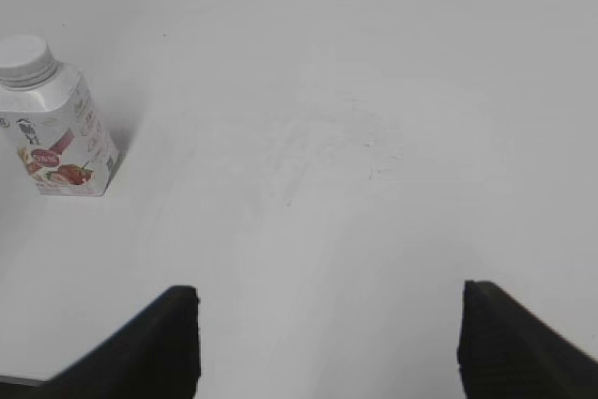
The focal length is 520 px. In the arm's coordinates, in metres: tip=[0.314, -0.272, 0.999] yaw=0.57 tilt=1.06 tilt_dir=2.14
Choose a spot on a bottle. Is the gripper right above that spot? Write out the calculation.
Bottle: at (60, 131)
Going straight down, the gripper lands: below the image
Error right in the image: about -0.192 m
Error up in the image: about 0.229 m
Image right, in the arm's axes = (cos(yaw), sin(yaw)) = (cos(0.57), sin(0.57)) = (0.842, 0.540)
Image up, in the arm's axes = (-sin(yaw), cos(yaw)) = (-0.540, 0.842)
Move = error right * image right + error up * image up = -0.192 * (0.842, 0.540) + 0.229 * (-0.540, 0.842) = (-0.285, 0.089) m
Goal = tip + move = (0.314, -0.272) + (-0.285, 0.089) = (0.029, -0.183) m
Length of the move = sqrt((-0.285)^2 + 0.089^2) = 0.299 m
Lined up (within 0.02 m)? 0.299 >= 0.02, so no
